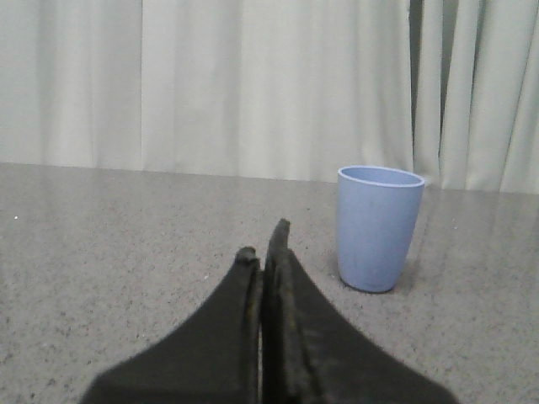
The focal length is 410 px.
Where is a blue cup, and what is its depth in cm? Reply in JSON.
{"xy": [379, 204], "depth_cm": 35.4}
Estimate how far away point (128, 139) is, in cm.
77.6
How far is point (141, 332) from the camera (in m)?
0.30
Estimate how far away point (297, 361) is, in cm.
6.9
